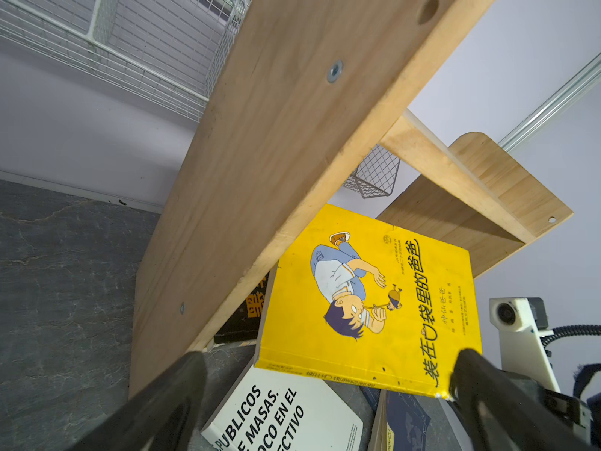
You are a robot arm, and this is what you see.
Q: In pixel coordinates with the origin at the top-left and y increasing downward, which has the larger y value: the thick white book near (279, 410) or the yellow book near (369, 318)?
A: the thick white book
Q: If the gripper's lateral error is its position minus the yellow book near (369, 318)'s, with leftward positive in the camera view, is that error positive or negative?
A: positive
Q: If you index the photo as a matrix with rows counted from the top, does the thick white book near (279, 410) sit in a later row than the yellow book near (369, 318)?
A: yes
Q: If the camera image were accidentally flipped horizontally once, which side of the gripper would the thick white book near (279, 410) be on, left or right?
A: right
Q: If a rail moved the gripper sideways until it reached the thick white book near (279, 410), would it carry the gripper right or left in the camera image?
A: left
